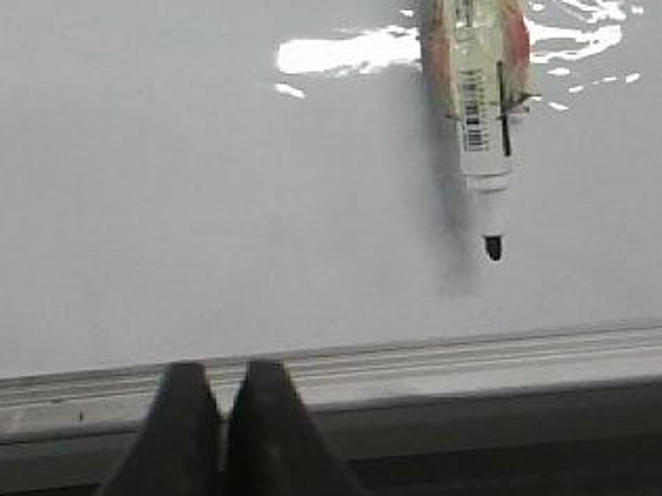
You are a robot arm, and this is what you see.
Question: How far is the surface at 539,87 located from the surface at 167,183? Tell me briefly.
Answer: Best guess: 118 millimetres.

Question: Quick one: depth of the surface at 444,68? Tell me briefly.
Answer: The surface at 444,68 sits about 306 millimetres away.

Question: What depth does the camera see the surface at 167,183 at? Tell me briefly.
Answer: Maybe 316 millimetres.

